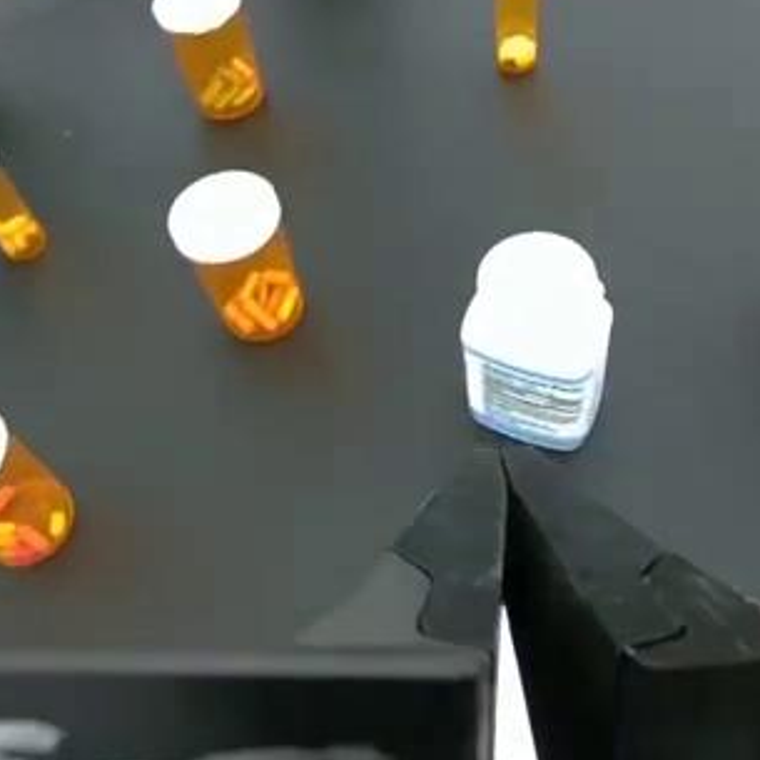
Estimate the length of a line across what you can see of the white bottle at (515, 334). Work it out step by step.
Real size ≈ 5.1 cm
Opposite edges: (461, 326), (608, 350)
Size in the image = √((608 − 461)² + (350 − 326)²) = 149 px
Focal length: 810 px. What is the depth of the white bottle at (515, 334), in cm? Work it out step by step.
Depth = focal length × real size ÷ size in the image = 810 × 5.1 ÷ 149 = 27.7 cm
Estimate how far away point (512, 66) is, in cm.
45.8
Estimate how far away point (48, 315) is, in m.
0.39
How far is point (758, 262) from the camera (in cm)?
36.3
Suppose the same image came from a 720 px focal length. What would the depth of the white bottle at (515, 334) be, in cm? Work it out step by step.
Depth = focal length × real size ÷ size in the image = 720 × 5.1 ÷ 149 = 24.6 cm
